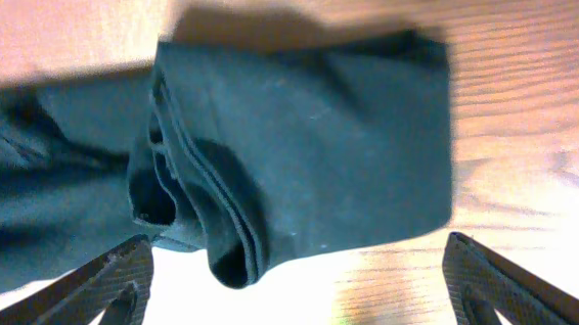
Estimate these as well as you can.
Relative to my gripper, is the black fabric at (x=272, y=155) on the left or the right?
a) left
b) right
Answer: a)
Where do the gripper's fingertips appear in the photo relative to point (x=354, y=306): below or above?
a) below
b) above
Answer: b)
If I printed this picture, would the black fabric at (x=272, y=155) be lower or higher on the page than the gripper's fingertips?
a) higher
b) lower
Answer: a)
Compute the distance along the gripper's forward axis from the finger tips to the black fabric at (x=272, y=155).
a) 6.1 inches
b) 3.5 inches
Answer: b)
